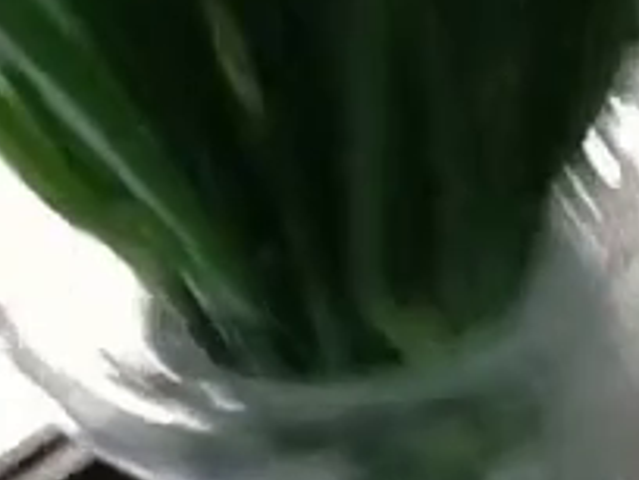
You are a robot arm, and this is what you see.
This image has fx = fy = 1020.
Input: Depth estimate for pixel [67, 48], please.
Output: ~72 millimetres.
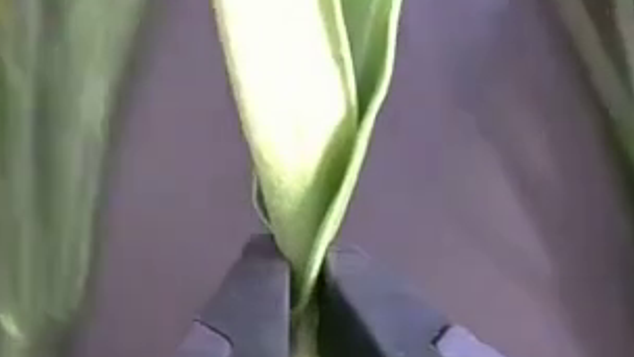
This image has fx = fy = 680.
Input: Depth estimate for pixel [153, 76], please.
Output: ~152 millimetres.
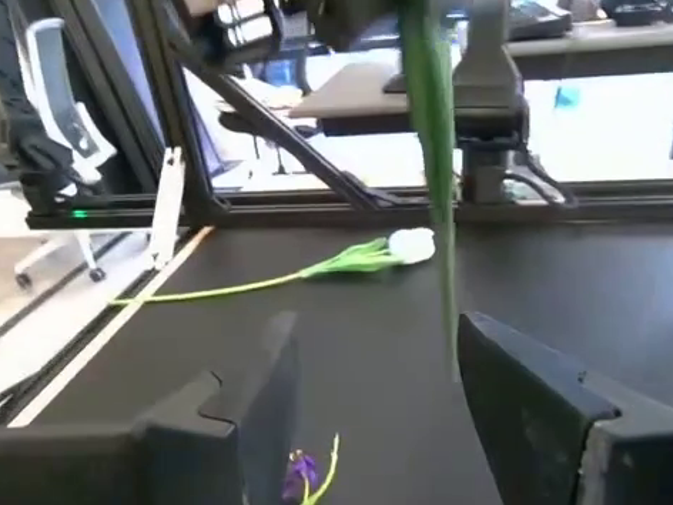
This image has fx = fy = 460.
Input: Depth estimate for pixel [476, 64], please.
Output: ~459 millimetres.
